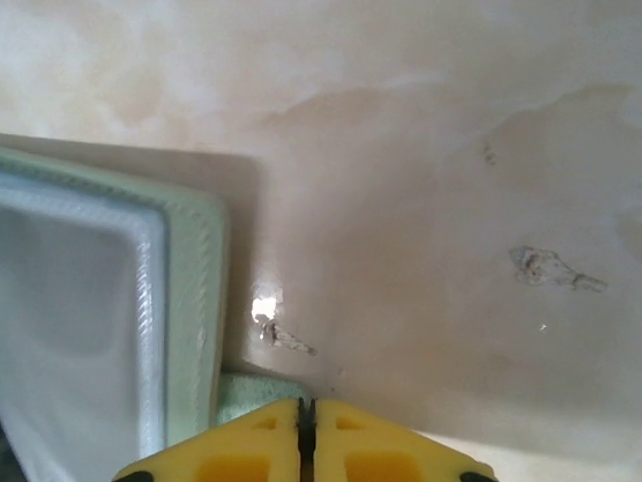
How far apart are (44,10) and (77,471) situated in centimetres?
10.4

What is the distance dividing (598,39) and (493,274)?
4.0cm

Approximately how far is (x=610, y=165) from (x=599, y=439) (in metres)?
0.054

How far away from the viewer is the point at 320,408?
0.083 m

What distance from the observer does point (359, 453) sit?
0.229ft

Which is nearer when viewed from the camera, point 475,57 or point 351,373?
point 475,57

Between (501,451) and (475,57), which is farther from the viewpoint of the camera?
(501,451)

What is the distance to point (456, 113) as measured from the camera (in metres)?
0.076

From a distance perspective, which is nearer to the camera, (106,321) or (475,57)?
(475,57)

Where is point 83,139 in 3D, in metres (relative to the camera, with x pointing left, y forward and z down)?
(0.048, 0.090, -0.021)

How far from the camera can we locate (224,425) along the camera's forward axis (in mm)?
77

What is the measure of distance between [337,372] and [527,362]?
0.037 meters

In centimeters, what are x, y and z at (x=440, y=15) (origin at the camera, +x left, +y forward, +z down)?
(-1.9, 7.2, -3.5)

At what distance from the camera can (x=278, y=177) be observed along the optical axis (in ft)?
0.278

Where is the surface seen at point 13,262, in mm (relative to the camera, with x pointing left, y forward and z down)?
(66, 95, 5)

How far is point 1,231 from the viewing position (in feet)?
0.305

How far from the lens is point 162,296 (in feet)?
0.291

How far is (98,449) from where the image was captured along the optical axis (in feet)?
0.343

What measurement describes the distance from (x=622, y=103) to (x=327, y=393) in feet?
0.248

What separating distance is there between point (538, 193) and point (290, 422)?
57 millimetres

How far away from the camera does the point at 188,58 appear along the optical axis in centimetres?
8.1
